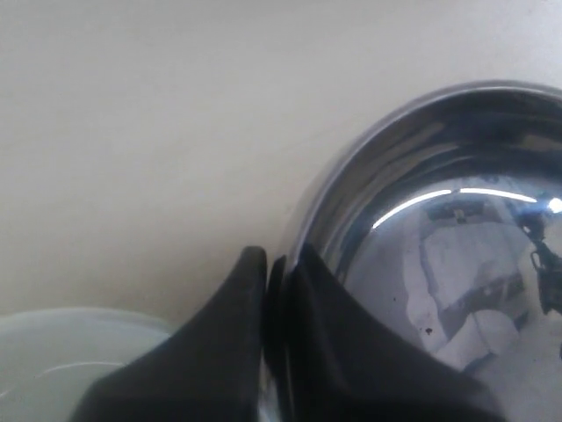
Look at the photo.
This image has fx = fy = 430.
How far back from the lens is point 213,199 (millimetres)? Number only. 174
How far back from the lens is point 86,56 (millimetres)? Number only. 170
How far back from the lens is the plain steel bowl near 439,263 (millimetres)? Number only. 150
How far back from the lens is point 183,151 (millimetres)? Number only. 173
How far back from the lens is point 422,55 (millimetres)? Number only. 209
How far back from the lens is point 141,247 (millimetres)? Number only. 165
